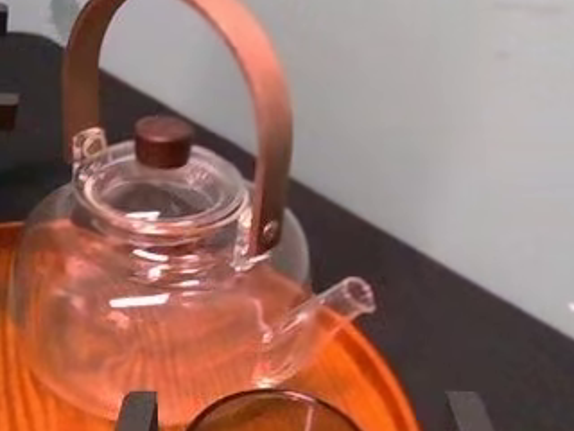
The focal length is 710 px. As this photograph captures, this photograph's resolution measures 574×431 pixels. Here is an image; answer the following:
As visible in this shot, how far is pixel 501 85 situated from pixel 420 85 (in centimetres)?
5.9

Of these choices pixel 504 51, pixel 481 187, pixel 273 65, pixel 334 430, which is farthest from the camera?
pixel 481 187

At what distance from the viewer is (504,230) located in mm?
444

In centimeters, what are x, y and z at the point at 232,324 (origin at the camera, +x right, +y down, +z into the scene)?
(-2.3, 4.5, 29.4)

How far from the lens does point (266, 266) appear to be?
302mm

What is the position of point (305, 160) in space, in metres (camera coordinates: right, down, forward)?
(0.015, -0.044, 0.564)

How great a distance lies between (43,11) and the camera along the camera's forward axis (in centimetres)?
83.7

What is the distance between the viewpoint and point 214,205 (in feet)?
1.01

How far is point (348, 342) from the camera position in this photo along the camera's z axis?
368 millimetres

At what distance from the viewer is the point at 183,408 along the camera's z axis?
30.0 centimetres

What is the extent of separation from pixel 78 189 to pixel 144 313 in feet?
0.21

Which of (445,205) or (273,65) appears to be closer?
(273,65)

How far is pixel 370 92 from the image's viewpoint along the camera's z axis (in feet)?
1.63

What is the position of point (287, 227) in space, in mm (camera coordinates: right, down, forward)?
(0, 5, 328)

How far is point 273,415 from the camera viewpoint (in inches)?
9.92

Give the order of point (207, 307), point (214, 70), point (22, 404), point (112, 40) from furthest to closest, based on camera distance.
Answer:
point (112, 40) → point (214, 70) → point (22, 404) → point (207, 307)

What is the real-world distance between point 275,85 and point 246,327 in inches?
3.99

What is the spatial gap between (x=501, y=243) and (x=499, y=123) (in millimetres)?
77

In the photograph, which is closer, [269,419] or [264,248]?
[269,419]

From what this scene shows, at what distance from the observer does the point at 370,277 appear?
0.45 meters

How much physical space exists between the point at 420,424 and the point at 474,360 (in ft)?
0.21

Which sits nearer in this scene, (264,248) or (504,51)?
(264,248)

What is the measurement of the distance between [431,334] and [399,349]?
26mm
